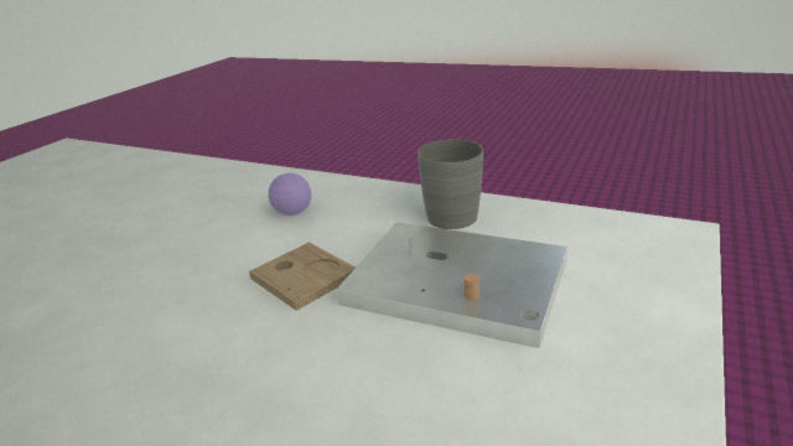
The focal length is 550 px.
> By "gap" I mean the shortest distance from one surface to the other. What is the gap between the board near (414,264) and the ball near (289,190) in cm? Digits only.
13.3
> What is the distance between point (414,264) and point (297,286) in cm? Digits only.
12.3
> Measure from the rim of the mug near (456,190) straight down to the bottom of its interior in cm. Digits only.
8.3
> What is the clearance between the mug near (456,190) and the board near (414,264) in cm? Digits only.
2.8
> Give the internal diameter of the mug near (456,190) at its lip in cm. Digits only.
7.5
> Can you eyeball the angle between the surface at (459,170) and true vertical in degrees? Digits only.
1
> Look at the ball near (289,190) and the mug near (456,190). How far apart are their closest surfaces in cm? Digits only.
15.0
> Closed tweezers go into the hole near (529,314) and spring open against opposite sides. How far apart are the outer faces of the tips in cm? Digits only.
1.5
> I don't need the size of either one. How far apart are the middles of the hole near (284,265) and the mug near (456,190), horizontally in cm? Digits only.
22.3
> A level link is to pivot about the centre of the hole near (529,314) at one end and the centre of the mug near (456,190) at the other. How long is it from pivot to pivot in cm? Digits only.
23.4
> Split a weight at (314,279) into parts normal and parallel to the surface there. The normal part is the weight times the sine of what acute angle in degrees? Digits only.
82
